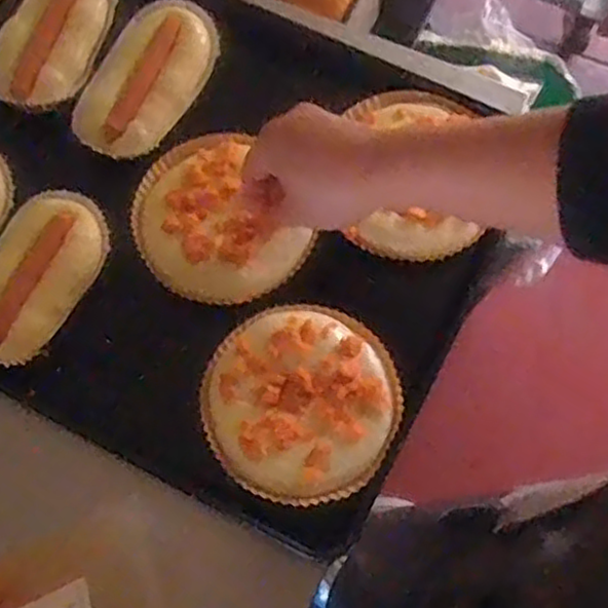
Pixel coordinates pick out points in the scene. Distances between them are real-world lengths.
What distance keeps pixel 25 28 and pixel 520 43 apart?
2.723ft

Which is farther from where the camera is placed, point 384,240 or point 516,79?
point 516,79

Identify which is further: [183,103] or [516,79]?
[516,79]

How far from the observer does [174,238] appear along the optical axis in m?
0.615

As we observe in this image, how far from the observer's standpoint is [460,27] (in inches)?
70.38

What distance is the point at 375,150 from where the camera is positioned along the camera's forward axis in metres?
0.477

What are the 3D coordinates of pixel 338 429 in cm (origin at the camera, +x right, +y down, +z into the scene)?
(2.6, 9.5, 56.4)

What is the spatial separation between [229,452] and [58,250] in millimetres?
216

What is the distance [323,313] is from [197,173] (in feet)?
0.525

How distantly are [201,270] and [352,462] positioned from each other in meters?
0.194

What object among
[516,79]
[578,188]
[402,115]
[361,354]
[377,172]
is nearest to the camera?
[578,188]

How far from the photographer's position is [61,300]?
59.6 cm

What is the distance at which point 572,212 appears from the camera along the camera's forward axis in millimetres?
440

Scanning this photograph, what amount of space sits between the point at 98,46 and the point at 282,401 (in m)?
0.370

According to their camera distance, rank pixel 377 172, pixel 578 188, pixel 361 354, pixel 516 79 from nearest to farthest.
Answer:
pixel 578 188
pixel 377 172
pixel 361 354
pixel 516 79

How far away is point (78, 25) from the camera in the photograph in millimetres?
689

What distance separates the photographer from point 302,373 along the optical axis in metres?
0.575

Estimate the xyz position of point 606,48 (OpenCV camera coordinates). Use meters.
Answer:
(0.681, -0.573, 1.788)

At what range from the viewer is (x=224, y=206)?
0.621 m

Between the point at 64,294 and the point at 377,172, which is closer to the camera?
the point at 377,172

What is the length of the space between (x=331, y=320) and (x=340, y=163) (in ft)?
0.491

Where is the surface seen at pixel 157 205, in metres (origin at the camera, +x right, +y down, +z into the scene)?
(-0.122, -0.081, 0.626)

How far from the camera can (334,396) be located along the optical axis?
570 millimetres
